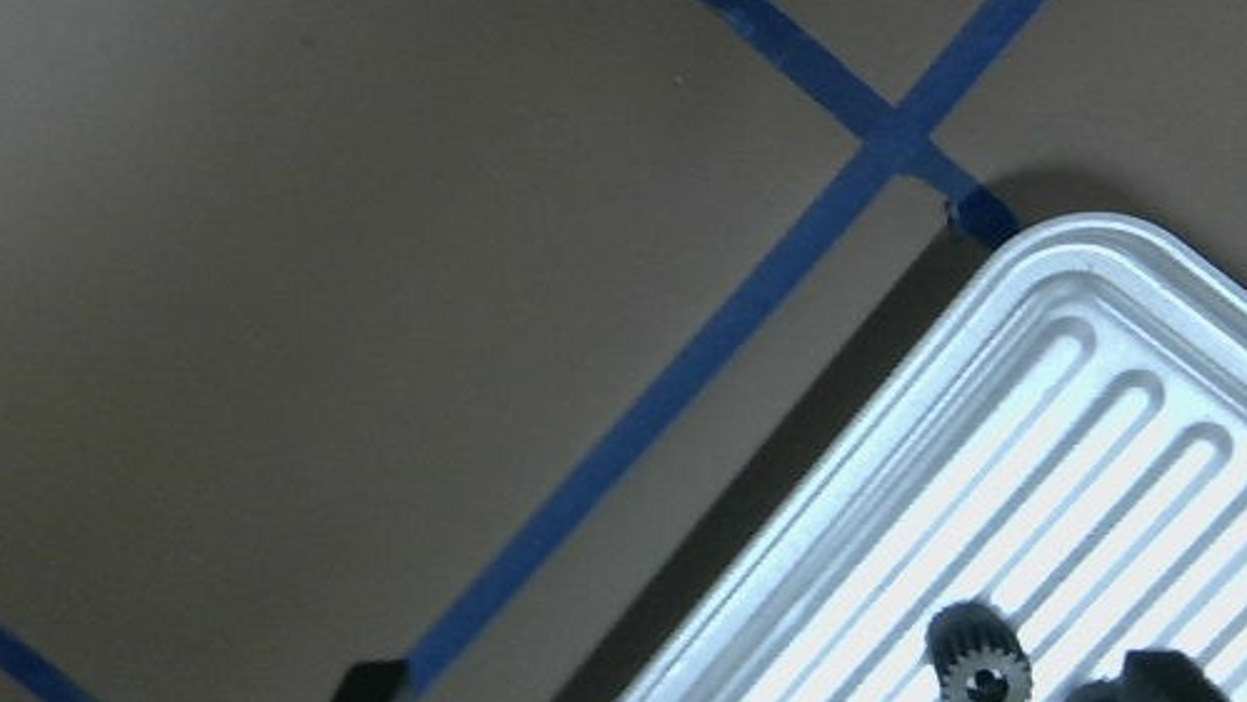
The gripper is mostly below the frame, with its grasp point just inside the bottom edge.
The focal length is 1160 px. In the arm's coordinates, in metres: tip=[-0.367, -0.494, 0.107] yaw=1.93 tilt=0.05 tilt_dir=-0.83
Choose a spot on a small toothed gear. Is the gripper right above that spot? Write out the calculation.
Small toothed gear: pixel (978, 658)
Going straight down, the gripper lands at: (750, 446)
Error right in the image ≈ 0.051 m
Error up in the image ≈ -0.048 m
Image right, in the arm's axes = (cos(yaw), sin(yaw)) = (cos(1.93), sin(1.93)) = (-0.352, 0.936)
Image up, in the arm's axes = (-sin(yaw), cos(yaw)) = (-0.936, -0.352)
Move = error right * image right + error up * image up = 0.051 * (-0.352, 0.936) + (-0.048) * (-0.936, -0.352) = (0.027, 0.065) m
Target = tip + move = (-0.367, -0.494) + (0.027, 0.065) = (-0.340, -0.429) m
Distance to move = sqrt(0.027^2 + 0.065^2) = 0.070 m
Lined up (within 0.02 m)? 0.070 >= 0.02, so no
